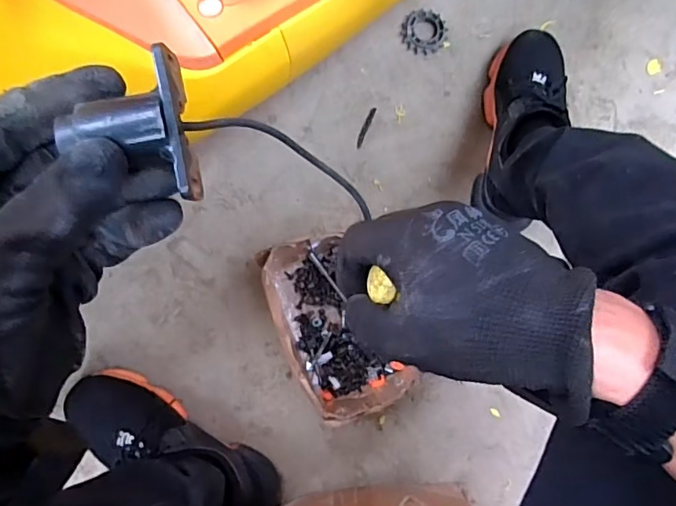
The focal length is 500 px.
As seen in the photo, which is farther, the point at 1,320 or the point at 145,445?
the point at 145,445

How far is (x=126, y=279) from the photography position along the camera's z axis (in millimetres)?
656

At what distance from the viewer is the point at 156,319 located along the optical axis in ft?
2.137

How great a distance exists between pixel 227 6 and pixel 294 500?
547 mm

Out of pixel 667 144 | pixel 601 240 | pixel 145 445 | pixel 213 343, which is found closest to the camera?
pixel 601 240

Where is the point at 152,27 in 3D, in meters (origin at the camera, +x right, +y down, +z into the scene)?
(-0.135, -0.163, 0.362)

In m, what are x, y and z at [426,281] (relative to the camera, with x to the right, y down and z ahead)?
(0.039, 0.013, 0.219)

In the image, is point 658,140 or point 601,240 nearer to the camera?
point 601,240

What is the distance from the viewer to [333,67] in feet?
2.323

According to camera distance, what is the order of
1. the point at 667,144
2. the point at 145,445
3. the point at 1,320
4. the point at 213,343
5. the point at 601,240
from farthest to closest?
the point at 667,144 > the point at 213,343 > the point at 145,445 > the point at 601,240 > the point at 1,320

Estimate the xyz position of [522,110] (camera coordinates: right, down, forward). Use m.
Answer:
(0.221, -0.171, 0.600)

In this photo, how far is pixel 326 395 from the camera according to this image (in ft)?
2.103

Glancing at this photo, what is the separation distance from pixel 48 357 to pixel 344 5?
372 millimetres

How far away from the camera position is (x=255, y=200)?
676 mm

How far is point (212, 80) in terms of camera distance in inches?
15.92

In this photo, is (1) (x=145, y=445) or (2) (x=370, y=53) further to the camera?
(2) (x=370, y=53)

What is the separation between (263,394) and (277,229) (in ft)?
0.717

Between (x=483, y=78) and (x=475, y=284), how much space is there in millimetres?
588

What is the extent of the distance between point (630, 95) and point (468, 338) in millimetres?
689

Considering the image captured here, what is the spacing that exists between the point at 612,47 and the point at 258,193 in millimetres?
559

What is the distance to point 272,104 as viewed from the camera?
701 millimetres

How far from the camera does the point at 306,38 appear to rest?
0.434 metres

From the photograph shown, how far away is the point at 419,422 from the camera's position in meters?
0.655
